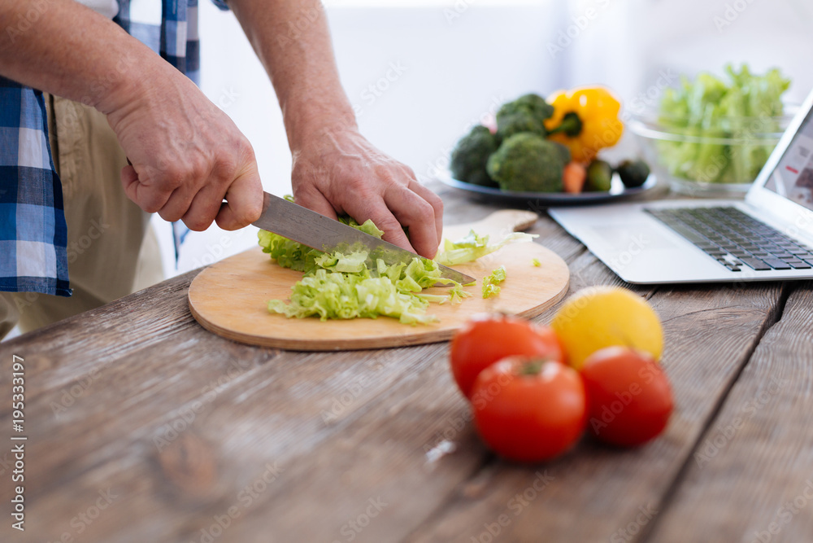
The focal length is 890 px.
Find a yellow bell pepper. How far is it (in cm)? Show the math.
Pixel: (584, 120)
Edge pixels: (553, 115), (623, 128)
Span in pixels = √((623 - 553)² + (128 - 115)²) = 71 px
Real span ≈ 9.3 cm
Depth = focal length · real span / span in pixels = 890 · 9.3 / 71 = 116.6 cm
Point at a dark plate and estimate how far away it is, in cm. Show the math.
Pixel: (551, 196)
Edge pixels: (439, 180), (654, 188)
Span in pixels = √((654 - 439)² + (188 - 180)²) = 215 px
Real span ≈ 26.3 cm
Depth = focal length · real span / span in pixels = 890 · 26.3 / 215 = 108.9 cm
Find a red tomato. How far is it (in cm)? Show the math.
Pixel: (529, 408)
Edge pixels: (471, 400), (586, 415)
Span in pixels = √((586 - 471)² + (415 - 400)²) = 116 px
Real span ≈ 7.1 cm
Depth = focal length · real span / span in pixels = 890 · 7.1 / 116 = 54.5 cm
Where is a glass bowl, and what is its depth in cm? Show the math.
Pixel: (709, 150)
Edge pixels: (642, 150), (772, 150)
Span in pixels = 772 - 642 = 130 px
Real span ≈ 16.6 cm
Depth = focal length · real span / span in pixels = 890 · 16.6 / 130 = 113.6 cm
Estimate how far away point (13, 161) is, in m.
0.806
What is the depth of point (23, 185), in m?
0.809
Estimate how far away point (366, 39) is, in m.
1.592
